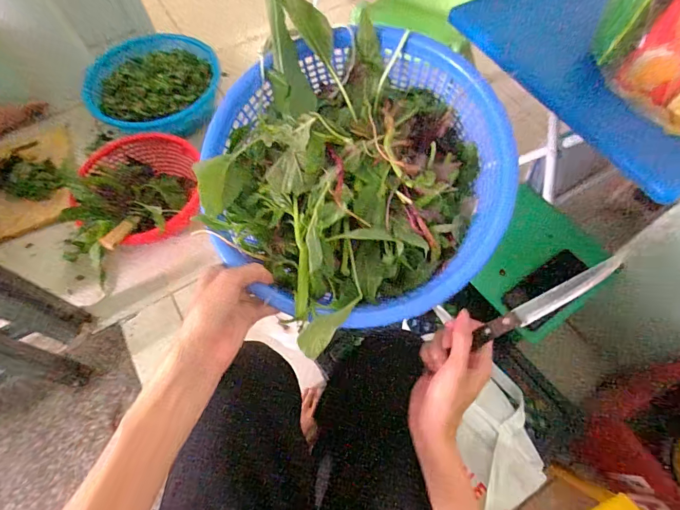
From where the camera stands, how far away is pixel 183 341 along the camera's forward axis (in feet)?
1.073

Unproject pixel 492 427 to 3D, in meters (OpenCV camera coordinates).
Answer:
(0.236, 0.266, 0.603)

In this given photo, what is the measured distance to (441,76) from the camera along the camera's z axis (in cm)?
45.0

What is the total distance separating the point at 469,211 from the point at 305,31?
27.4cm

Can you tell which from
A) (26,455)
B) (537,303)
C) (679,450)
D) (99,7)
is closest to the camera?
(537,303)

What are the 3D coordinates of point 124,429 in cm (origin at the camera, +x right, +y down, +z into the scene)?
(-16.5, 13.3, 29.8)

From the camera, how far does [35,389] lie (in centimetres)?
91.1

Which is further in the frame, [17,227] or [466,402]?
[17,227]

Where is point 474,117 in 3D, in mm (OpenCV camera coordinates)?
(153, -156, 445)

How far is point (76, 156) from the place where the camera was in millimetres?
1268

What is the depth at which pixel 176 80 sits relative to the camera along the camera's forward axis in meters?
1.234

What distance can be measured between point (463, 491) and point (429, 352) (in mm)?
130

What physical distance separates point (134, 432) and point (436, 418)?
0.264 m

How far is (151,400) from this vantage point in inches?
12.14

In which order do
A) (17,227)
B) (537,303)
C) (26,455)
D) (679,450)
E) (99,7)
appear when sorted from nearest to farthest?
(537,303)
(679,450)
(26,455)
(17,227)
(99,7)

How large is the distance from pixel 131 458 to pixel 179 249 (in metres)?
0.854

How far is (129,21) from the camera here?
146.6 cm

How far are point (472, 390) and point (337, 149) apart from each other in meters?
0.290

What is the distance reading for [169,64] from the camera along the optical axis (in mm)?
1250

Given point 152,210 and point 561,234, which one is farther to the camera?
point 152,210

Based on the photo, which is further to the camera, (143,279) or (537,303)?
(143,279)

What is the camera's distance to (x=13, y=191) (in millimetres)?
1158

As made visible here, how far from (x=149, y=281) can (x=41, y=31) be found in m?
0.991
